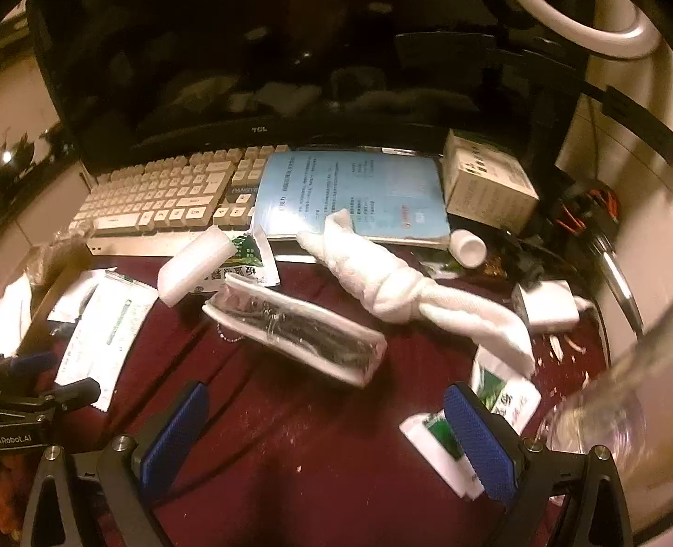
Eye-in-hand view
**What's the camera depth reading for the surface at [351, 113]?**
27.3 cm

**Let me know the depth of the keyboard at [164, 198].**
29.4 cm

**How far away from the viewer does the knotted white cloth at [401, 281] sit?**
17.9 cm

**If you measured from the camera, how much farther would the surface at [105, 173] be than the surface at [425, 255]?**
11.2 cm

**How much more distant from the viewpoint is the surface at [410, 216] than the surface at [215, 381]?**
6.9 cm

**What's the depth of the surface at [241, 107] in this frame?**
27.8 cm

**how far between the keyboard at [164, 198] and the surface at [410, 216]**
28.1 cm

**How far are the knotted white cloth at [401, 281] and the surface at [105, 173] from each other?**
50.2 cm

